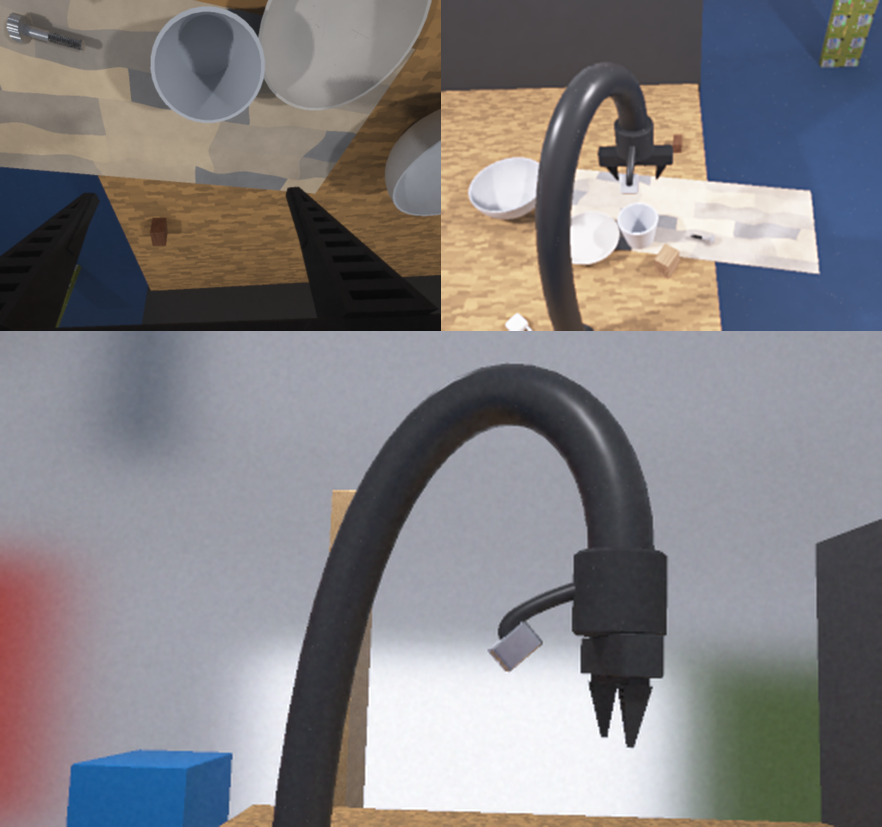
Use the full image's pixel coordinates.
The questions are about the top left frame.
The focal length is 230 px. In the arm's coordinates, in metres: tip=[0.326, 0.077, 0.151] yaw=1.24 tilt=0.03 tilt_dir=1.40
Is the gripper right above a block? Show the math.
Block: pixel (158, 231)
Spot straight below the gripper: (197, 46)
Offset right in the picture ≈ -0.093 m
Offset up in the picture ≈ -0.302 m
Picture right, in the arm's axes = (cos(yaw), sin(yaw)) = (cos(1.24), sin(1.24)) = (0.325, 0.946)
Picture up, in the arm's axes = (-sin(yaw), cos(yaw)) = (-0.946, 0.325)
Move = offset right × picture right + offset up × picture up = -0.093 × (0.325, 0.946) + (-0.302) × (-0.946, 0.325) = (0.255, -0.186) m
Goal = tip + move = (0.326, 0.077) + (0.255, -0.186) = (0.581, -0.109) m
Length of the move = √(0.255² + (-0.186)²) = 0.316 m
Lined up (within 0.02 m)? 0.316 ≥ 0.02, so no
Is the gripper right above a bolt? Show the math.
Bolt: pixel (27, 32)
Spot straight below the gripper: (197, 46)
Offset right in the picture ≈ -0.155 m
Offset up in the picture ≈ 0.020 m
Picture right, in the arm's axes = (cos(yaw), sin(yaw)) = (cos(1.24), sin(1.24)) = (0.325, 0.946)
Picture up, in the arm's axes = (-sin(yaw), cos(yaw)) = (-0.946, 0.325)
Move = offset right × picture right + offset up × picture up = -0.155 × (0.325, 0.946) + 0.020 × (-0.946, 0.325) = (-0.069, -0.140) m
Goal = tip + move = (0.326, 0.077) + (-0.069, -0.140) = (0.257, -0.063) m
Length of the move = √((-0.069)² + (-0.140)²) = 0.156 m
Lined up (within 0.02 m)? 0.156 ≥ 0.02, so no
